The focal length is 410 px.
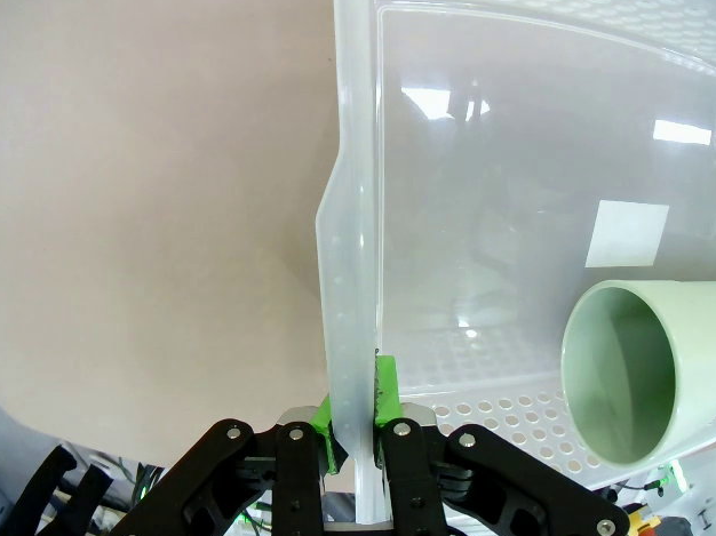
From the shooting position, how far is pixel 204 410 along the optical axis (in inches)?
10.87

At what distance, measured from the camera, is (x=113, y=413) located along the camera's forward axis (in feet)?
0.954

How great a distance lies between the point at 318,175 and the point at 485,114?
8.1 cm

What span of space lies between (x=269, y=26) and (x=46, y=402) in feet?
1.234

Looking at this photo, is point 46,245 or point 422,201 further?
point 46,245

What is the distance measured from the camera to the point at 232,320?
233 mm

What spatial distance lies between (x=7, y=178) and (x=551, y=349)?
1.190 feet

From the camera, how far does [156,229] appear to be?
0.678 ft

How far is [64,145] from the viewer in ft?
0.603

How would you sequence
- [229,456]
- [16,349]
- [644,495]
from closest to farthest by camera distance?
[229,456] → [16,349] → [644,495]

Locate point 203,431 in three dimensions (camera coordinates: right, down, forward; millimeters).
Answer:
(-120, 127, 290)

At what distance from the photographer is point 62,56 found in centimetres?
15.9

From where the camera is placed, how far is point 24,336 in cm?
25.8

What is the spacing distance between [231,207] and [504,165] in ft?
0.439

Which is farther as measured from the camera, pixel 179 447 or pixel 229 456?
pixel 179 447

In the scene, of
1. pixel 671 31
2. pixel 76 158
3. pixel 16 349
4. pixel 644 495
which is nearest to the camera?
pixel 671 31

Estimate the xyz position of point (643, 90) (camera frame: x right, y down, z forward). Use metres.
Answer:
(0.141, -0.088, 0.157)

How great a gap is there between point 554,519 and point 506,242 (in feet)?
0.495

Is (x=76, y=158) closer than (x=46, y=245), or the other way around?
(x=76, y=158)

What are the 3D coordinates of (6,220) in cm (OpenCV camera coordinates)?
(-23.9, -3.4, 20.7)

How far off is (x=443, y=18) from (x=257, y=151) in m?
0.103

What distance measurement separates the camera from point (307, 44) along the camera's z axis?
0.161m

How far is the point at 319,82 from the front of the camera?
169 mm
